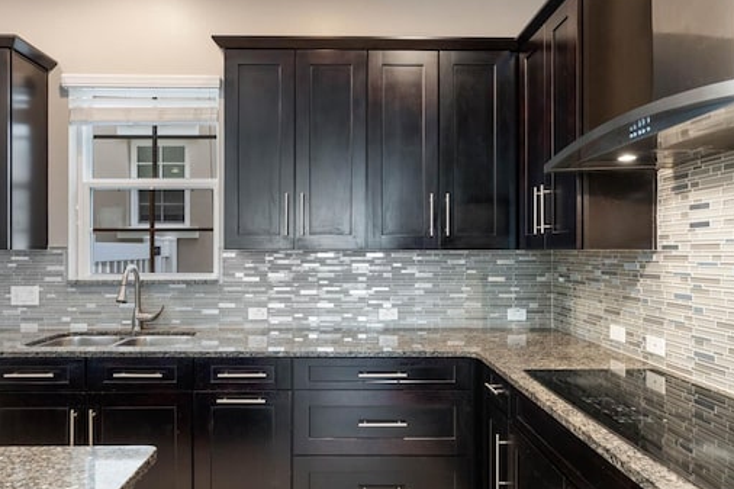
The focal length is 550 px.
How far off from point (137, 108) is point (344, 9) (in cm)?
134

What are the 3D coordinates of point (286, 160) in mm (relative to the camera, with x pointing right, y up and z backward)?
(-427, 445, -2908)

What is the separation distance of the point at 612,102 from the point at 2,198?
9.49ft

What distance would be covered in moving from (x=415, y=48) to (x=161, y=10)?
151 centimetres

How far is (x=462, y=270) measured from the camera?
10.7 ft

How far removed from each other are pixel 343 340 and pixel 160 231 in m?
1.33

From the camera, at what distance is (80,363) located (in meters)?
2.52

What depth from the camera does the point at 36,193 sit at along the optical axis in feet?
9.89

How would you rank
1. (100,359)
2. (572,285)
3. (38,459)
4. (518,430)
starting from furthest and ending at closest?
(572,285)
(100,359)
(518,430)
(38,459)

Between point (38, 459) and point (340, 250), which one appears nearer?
point (38, 459)

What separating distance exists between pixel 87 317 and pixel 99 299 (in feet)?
0.39

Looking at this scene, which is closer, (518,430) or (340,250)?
(518,430)

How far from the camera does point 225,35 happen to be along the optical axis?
3054 millimetres

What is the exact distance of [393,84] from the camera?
293 cm

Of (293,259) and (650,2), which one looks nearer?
(650,2)

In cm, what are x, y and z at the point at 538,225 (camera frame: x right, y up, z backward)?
(82, 9, -266)

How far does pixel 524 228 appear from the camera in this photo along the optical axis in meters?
2.88

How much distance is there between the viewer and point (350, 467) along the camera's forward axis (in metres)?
2.59

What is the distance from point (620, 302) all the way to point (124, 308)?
264 cm

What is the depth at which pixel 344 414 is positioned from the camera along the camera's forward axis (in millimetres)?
2598

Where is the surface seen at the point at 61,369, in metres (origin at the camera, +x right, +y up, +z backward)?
(-1.42, -0.58, -2.52)

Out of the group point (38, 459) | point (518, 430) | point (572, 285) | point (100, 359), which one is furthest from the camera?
point (572, 285)

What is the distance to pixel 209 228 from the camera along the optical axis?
326cm
